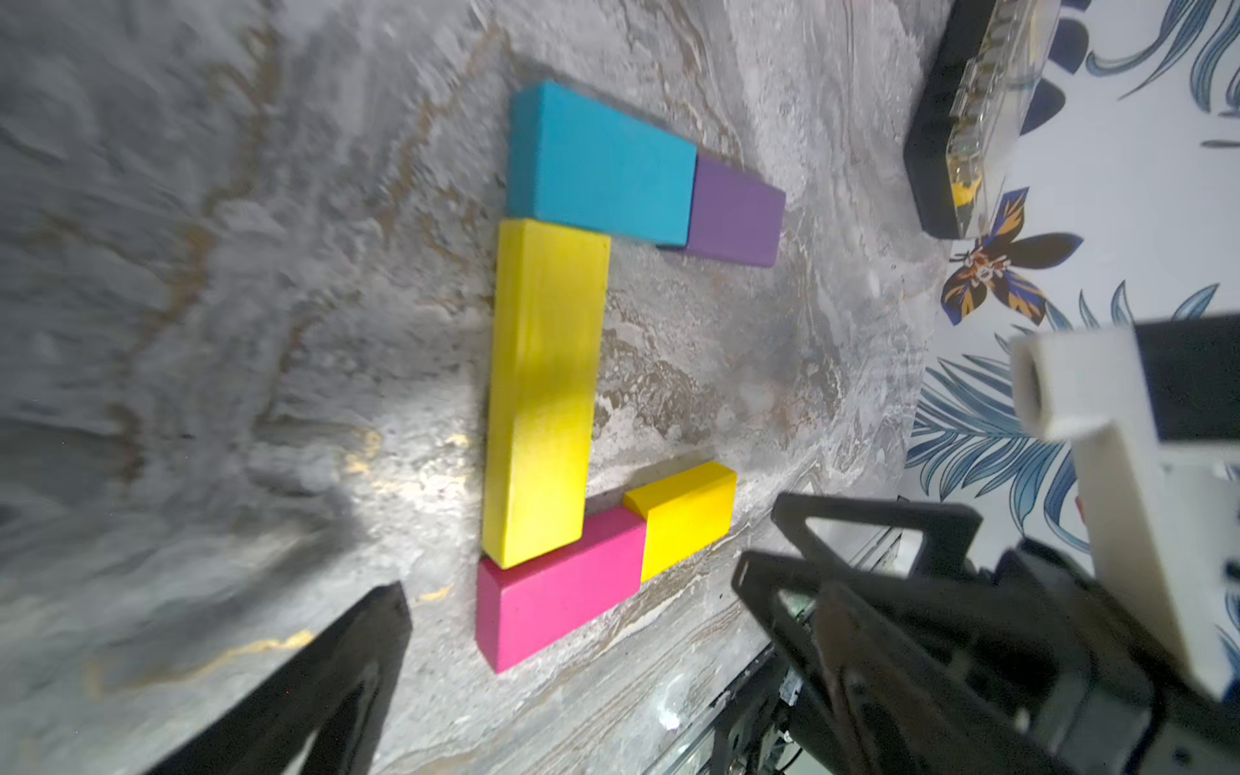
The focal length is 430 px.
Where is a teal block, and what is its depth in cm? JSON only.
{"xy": [600, 173], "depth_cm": 11.5}
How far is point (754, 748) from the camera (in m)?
0.295
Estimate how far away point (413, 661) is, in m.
0.124
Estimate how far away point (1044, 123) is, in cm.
43.6
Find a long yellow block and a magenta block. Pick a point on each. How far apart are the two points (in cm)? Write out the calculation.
Long yellow block: at (553, 259), depth ≈ 11.1 cm
Magenta block: at (540, 599), depth ≈ 13.1 cm
Gap across the image ≈ 9.2 cm
Depth gap = 13.1 - 11.1 = 2.0 cm
Straight-line distance = sqrt(gap across the image^2 + depth gap^2) = sqrt(9.2^2 + 2.0^2) = 9.4 cm
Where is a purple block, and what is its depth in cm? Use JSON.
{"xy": [738, 205], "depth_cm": 15.8}
